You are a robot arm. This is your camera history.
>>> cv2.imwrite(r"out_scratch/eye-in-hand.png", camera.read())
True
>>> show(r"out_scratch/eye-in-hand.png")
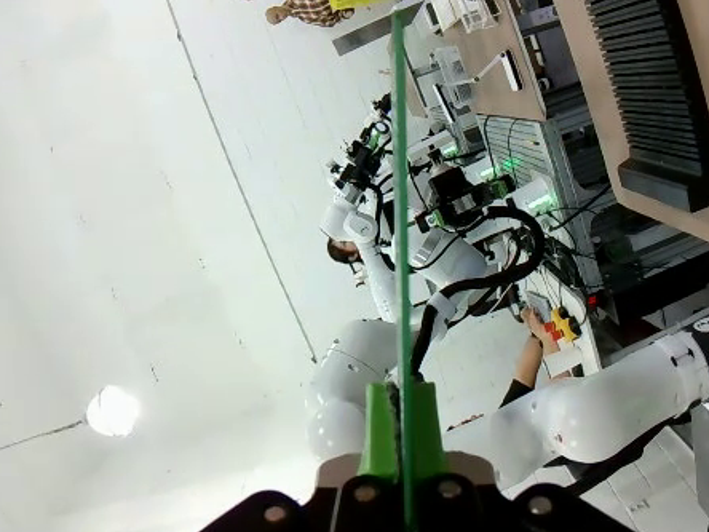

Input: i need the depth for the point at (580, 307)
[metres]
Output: about 1.87 meters
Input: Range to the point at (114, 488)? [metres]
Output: about 5.12 meters
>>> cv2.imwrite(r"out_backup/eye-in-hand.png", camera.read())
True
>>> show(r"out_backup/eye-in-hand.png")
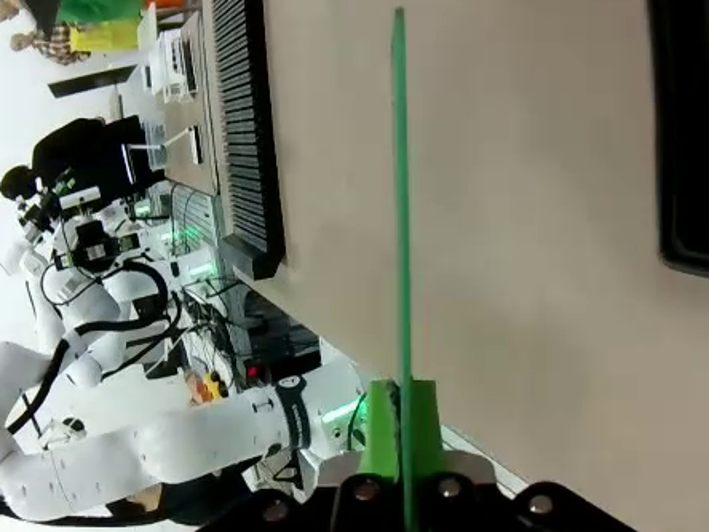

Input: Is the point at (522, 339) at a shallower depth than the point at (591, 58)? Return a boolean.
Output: false
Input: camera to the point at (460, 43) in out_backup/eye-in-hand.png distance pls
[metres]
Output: about 0.36 meters
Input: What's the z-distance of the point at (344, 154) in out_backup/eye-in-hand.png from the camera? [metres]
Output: about 0.55 meters
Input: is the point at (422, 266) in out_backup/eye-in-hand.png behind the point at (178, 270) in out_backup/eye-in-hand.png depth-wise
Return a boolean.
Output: false
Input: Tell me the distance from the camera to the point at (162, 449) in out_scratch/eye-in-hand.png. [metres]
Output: about 5.60 meters
